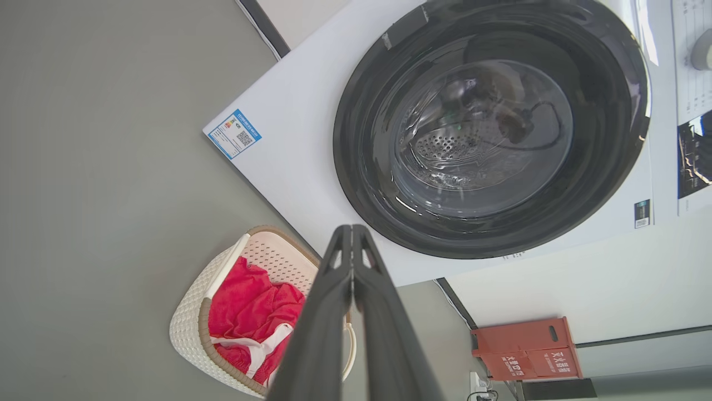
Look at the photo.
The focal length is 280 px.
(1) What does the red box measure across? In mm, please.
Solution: about 326 mm
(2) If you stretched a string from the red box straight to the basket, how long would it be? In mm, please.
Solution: about 1611 mm
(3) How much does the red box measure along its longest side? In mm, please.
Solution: about 477 mm
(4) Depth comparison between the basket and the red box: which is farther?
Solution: the red box
